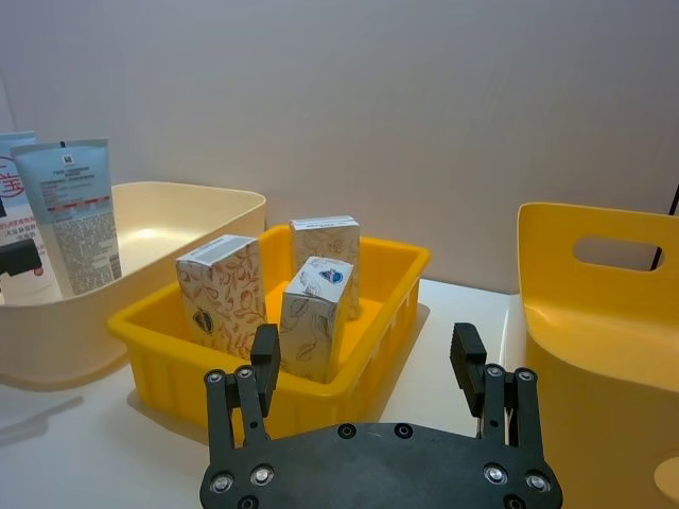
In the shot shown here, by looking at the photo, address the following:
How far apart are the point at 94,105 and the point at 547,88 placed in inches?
25.25

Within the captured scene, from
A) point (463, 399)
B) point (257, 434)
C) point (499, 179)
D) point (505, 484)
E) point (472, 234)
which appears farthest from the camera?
point (472, 234)

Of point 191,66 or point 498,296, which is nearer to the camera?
point 498,296

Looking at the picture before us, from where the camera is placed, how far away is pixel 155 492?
24.7 cm

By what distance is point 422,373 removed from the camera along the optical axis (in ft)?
1.169

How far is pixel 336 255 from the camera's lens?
39.0 cm

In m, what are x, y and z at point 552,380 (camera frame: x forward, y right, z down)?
(0.191, 0.097, 0.058)

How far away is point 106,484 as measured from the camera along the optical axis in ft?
0.825

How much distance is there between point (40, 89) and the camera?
0.686 meters

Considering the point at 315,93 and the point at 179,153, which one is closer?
the point at 315,93

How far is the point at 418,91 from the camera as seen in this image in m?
0.451

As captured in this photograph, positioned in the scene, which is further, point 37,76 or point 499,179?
point 37,76

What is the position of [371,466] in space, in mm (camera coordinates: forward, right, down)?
(111, 8, 57)

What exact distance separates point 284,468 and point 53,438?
0.845ft

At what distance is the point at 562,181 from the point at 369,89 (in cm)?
23.0

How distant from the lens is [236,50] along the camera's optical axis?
1.695ft

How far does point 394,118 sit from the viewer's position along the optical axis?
47.2cm

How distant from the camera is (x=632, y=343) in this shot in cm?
40.5

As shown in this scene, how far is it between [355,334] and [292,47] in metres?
0.340

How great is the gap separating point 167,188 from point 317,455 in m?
0.590

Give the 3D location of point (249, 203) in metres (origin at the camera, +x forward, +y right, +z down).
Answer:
(0.579, -0.127, -0.071)

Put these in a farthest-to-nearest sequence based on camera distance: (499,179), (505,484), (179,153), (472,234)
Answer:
(179,153) > (472,234) > (499,179) > (505,484)
